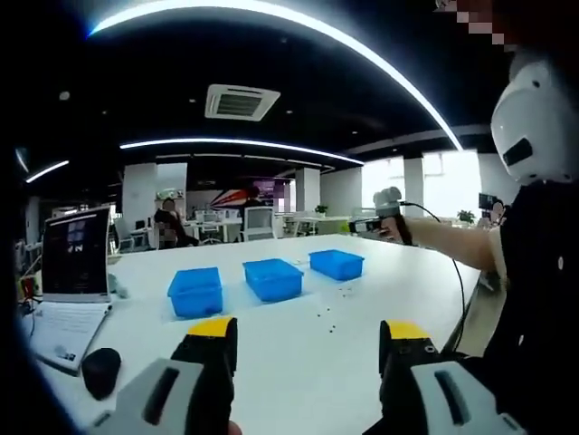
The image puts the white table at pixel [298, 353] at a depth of twenty-four centimetres.
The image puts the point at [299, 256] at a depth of eighty-three centimetres.
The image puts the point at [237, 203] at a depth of four hundred sixty centimetres.
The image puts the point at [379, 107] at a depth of two hundred thirty-eight centimetres.
